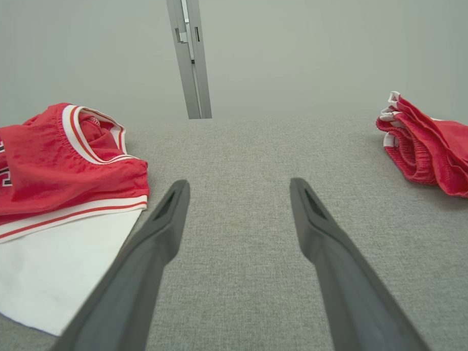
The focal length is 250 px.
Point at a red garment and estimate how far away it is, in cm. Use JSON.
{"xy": [50, 173], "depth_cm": 24.5}
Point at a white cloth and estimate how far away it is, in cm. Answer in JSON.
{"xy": [36, 276], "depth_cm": 21.0}
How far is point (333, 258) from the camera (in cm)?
7.3
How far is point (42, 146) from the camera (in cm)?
25.6
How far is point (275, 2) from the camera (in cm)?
61.9
